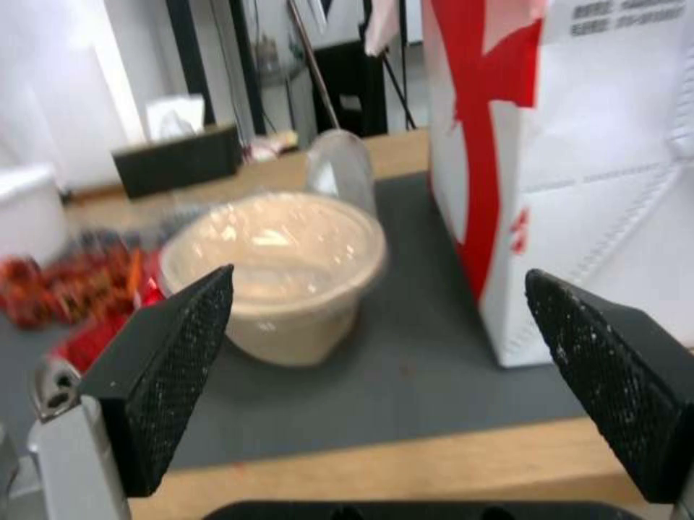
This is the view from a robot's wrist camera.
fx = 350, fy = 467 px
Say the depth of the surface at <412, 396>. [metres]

~0.234 metres.

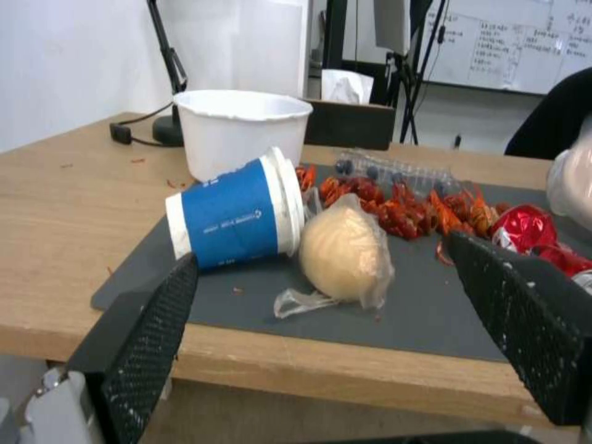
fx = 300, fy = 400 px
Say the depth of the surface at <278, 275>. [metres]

~0.307 metres.

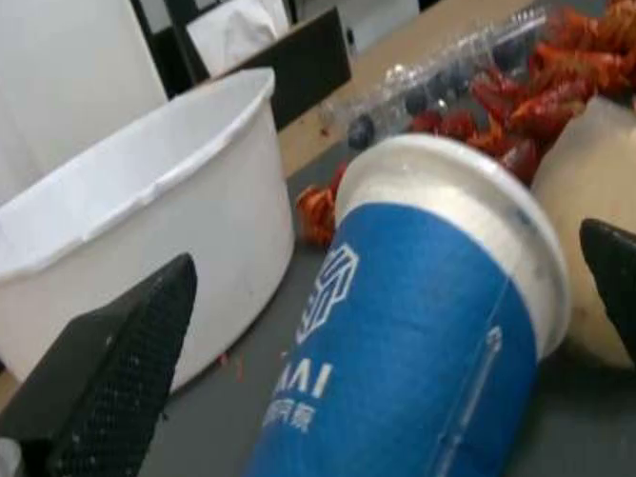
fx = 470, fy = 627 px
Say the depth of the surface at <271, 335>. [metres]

~0.275 metres.

